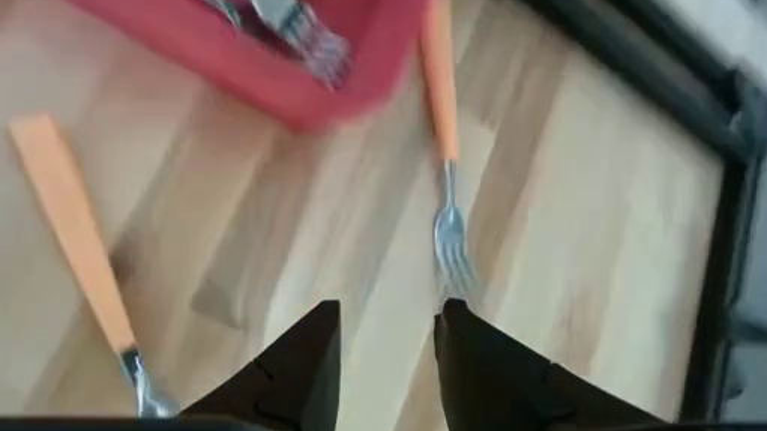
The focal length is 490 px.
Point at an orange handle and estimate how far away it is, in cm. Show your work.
Location: (51, 167)
Edge pixels: (28, 117), (131, 346)
Apparent size = √((131 − 28)² + (346 − 117)²) = 251 px
Actual size ≈ 11.2 cm
Distance = focal length × actual size / apparent size = 490 × 11.2 / 251 = 21.9 cm
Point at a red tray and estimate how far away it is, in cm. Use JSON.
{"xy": [371, 5], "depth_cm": 29.8}
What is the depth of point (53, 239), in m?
0.219
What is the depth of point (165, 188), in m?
0.241
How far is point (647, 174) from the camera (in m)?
0.384
